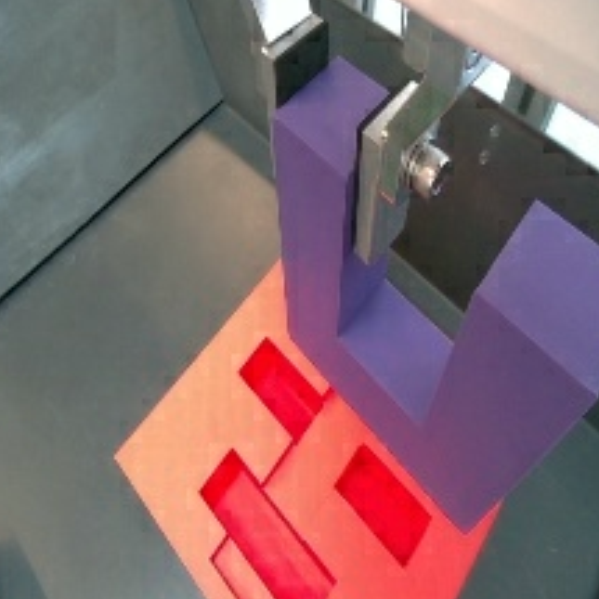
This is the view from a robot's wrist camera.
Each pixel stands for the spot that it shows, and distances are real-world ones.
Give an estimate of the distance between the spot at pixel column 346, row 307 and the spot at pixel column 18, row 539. 34.7cm.
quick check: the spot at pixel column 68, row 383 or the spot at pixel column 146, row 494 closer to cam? The spot at pixel column 146, row 494.
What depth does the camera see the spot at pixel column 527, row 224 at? 11.1cm.
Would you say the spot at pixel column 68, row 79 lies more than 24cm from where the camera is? Yep.
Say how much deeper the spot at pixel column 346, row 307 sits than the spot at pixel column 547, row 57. 10.7cm.
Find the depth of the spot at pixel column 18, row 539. 36.4cm.
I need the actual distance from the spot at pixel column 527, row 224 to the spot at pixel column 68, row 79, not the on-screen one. 50.7cm.
